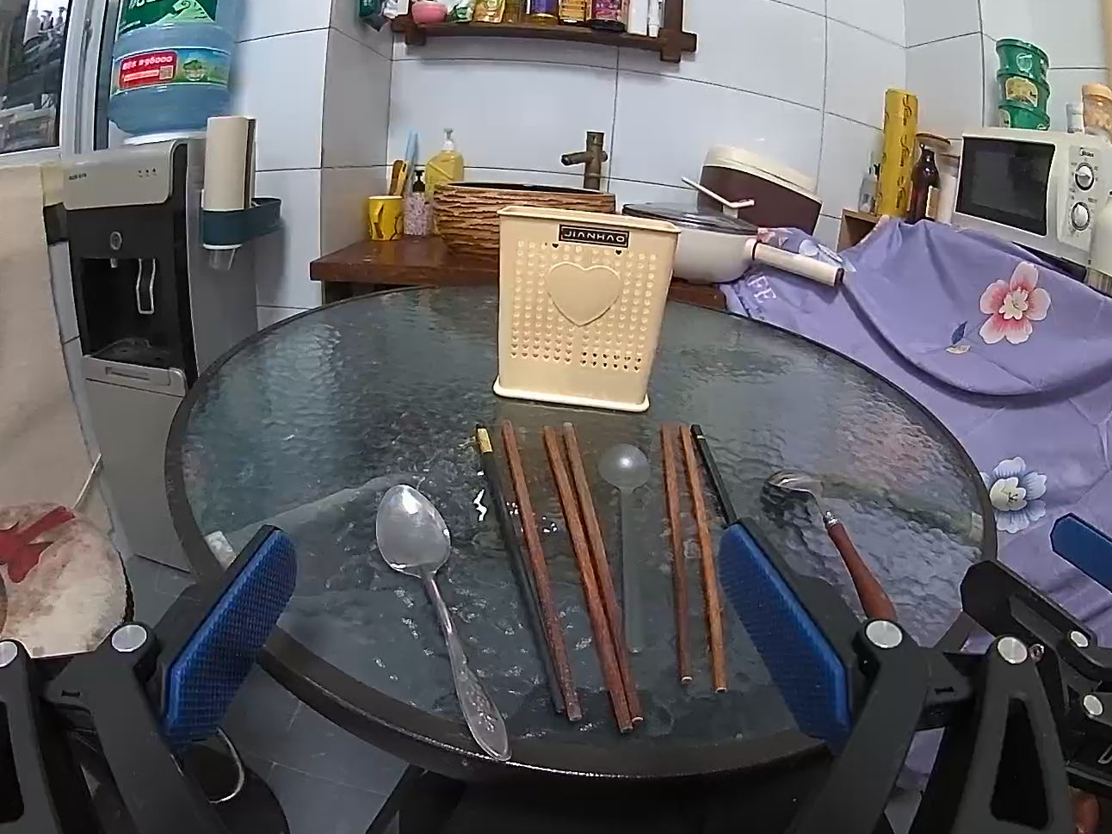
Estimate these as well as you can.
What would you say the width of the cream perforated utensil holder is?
The physical width of the cream perforated utensil holder comes out to 13.0 cm.
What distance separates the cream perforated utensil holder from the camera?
Seen from the camera, the cream perforated utensil holder lies at a depth of 40.3 cm.
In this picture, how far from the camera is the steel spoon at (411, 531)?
The distance from the camera to the steel spoon at (411, 531) is 25.7 cm.
